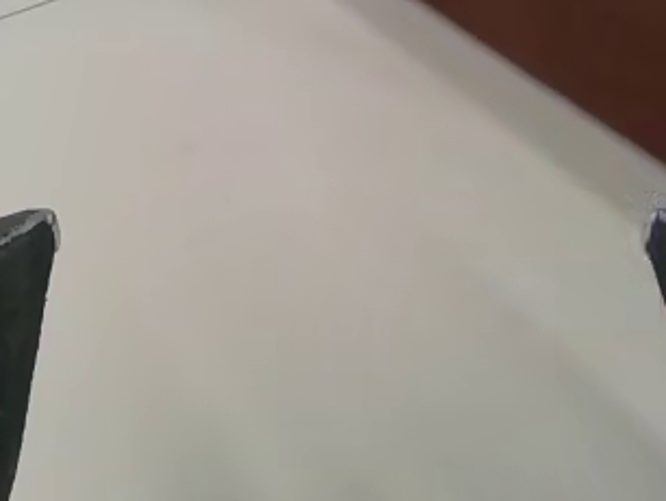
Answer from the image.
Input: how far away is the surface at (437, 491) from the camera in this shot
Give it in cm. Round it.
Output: 15 cm
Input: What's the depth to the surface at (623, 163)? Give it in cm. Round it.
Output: 21 cm
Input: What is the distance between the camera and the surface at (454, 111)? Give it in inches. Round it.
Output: 9 in
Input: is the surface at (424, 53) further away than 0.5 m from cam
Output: no
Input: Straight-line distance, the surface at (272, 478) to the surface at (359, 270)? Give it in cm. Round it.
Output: 5 cm
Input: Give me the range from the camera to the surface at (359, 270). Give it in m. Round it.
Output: 0.19 m
